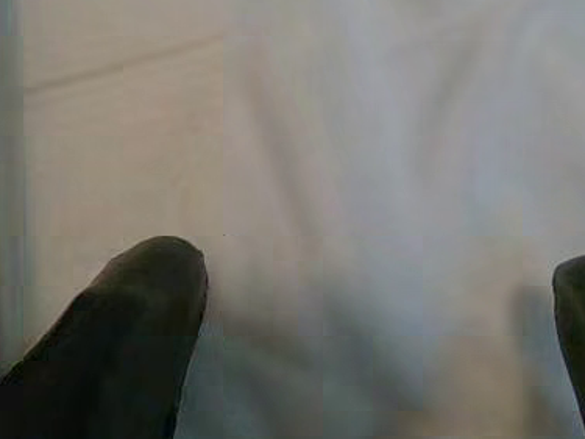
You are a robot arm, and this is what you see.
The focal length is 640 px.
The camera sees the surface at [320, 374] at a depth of 11 centimetres.
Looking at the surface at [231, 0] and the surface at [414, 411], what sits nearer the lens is the surface at [414, 411].
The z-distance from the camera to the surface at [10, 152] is 12 centimetres.
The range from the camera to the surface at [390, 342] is 11 centimetres.
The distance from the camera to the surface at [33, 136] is 12 centimetres.
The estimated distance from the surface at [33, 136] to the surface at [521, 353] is 10 centimetres.
